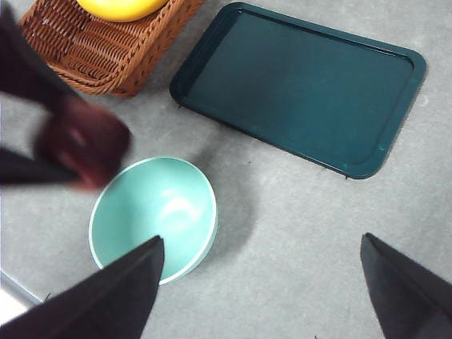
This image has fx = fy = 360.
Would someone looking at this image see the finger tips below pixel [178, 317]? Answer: No.
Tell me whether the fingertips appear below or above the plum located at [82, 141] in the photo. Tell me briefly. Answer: The fingertips appear below the plum located at [82, 141] in the photo.
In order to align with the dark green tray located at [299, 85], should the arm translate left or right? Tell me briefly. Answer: right
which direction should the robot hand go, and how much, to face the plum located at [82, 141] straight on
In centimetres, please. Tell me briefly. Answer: Shift it 10.8 cm to the left and 0.4 cm up.
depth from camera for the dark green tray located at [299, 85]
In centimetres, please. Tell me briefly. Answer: Looks like 41.4 cm.
